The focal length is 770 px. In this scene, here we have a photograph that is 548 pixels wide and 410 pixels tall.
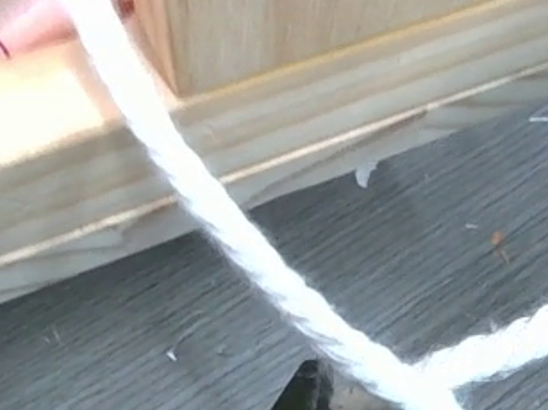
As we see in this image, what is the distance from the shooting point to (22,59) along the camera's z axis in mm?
112

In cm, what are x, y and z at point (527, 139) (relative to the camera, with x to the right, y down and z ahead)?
(8.4, -2.2, 25.3)

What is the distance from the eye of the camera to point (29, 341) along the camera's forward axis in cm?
21.9

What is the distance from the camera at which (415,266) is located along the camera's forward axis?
232 millimetres

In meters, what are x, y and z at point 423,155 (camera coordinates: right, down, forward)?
(0.049, -0.016, 0.249)

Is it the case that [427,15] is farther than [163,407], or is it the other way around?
[163,407]

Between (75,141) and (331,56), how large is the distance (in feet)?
0.124

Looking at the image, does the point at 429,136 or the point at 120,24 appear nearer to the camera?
the point at 120,24

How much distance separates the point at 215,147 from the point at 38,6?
0.127 ft

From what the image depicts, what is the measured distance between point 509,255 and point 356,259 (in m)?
0.048

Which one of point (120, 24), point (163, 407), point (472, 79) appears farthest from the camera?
point (163, 407)

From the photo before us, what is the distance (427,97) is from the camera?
137 millimetres

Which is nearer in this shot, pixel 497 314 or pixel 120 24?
pixel 120 24

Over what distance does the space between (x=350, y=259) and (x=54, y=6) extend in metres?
0.124

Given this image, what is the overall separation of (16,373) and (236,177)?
0.378ft

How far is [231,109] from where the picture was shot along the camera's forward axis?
11.6cm

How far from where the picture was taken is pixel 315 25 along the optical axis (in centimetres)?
10.7

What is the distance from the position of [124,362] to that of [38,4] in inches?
4.45

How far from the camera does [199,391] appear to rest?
214 millimetres

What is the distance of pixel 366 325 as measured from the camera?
0.224m

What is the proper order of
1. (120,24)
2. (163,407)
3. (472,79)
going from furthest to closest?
(163,407), (472,79), (120,24)

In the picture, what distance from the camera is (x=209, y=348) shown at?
21.9cm

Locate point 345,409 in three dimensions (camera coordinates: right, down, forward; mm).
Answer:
(11, 30, 112)
